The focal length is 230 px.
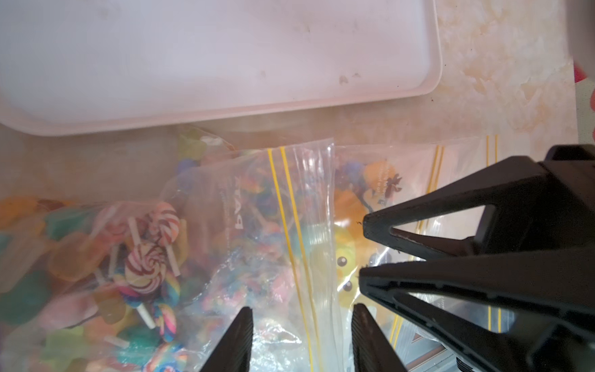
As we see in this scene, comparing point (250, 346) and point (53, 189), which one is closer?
point (250, 346)

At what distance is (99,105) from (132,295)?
0.121 meters

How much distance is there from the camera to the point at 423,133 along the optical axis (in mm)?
264

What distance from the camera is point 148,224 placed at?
13.7 centimetres

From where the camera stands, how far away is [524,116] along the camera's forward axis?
13.14 inches

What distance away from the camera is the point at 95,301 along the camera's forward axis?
0.121 meters

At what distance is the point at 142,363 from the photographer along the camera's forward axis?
13.2cm

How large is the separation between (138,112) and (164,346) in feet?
0.481

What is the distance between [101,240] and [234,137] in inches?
4.18

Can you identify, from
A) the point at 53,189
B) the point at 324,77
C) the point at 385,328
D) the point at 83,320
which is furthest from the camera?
the point at 385,328

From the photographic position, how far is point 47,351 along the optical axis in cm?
11.7

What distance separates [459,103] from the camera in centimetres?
28.5

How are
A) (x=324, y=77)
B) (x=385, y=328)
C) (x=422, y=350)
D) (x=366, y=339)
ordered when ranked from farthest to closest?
(x=422, y=350) → (x=385, y=328) → (x=324, y=77) → (x=366, y=339)

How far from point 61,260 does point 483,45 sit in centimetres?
46.2

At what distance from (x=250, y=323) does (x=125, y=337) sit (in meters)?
0.092

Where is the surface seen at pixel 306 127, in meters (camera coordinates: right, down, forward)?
(0.008, -0.050, 0.211)

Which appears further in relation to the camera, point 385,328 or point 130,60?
point 385,328

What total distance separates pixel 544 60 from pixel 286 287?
0.503 m

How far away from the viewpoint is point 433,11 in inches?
9.87

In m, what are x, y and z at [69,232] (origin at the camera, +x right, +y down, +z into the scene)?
(-0.122, 0.024, 0.121)

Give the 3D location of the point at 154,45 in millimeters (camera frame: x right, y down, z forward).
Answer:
(-104, -96, 166)

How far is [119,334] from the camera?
0.125 meters

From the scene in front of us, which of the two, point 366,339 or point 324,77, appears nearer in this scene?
point 366,339
